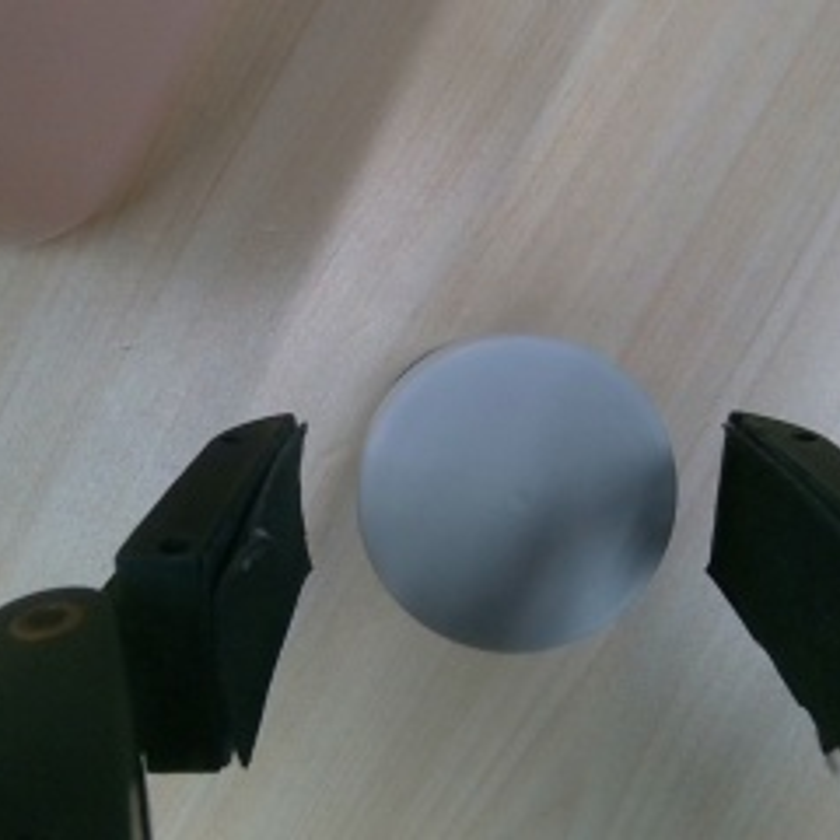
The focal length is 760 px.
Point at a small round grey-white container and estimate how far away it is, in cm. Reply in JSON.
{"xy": [512, 491], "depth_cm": 9.1}
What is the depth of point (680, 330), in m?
0.150
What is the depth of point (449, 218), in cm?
14.4
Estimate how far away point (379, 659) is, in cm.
15.3
